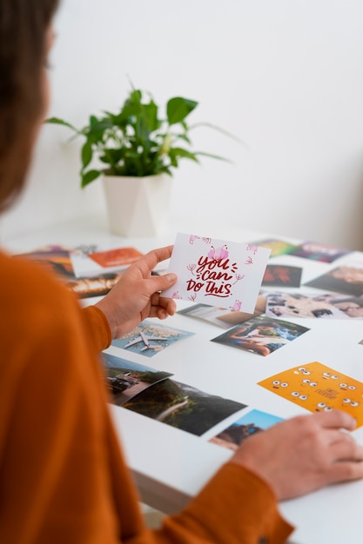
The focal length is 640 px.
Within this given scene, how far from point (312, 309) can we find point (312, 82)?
152 cm

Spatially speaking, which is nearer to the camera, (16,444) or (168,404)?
(16,444)

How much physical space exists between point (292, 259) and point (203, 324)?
1.59 feet

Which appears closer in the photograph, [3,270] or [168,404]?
[3,270]

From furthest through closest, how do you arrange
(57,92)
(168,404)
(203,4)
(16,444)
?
(203,4) > (57,92) > (168,404) > (16,444)

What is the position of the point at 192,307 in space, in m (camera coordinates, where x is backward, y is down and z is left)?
(-1.29, 0.07, -0.02)

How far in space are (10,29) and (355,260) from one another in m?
1.30

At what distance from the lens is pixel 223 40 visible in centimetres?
222

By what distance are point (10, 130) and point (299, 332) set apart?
79 cm

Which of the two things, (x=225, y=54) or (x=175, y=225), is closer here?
(x=175, y=225)

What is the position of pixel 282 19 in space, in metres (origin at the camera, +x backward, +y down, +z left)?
(-2.37, -0.93, -0.37)

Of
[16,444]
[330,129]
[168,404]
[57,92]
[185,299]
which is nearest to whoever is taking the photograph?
[16,444]

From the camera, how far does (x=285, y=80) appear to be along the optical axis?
2.46 m

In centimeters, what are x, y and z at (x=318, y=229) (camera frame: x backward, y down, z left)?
(-281, -18, -60)

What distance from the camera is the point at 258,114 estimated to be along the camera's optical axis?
7.98ft

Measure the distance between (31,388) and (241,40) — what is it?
2.06 metres

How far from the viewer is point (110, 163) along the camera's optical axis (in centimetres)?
175

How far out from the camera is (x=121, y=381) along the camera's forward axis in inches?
38.3

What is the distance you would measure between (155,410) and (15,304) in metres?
0.47

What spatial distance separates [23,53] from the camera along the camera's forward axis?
1.50 ft

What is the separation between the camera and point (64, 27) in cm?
176

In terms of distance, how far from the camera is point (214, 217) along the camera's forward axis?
2432 mm

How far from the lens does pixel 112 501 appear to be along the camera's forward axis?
0.55 m
